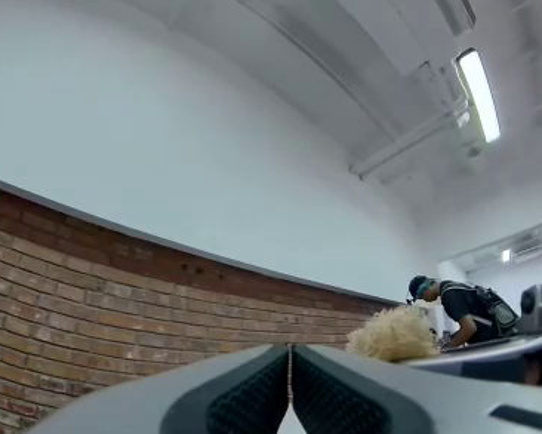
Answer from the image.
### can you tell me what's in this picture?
a gripper's dark fingers point into a room with a brick and white wall, where a person in a cap leans over near a shaggy tan object under a ceiling light.

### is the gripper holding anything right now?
no, it looks empty

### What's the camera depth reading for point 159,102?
1.21 m

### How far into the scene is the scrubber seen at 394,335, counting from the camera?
0.11 m

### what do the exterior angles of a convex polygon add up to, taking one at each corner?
they always add up to 360 degrees.

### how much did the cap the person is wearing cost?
can't tell from a photo

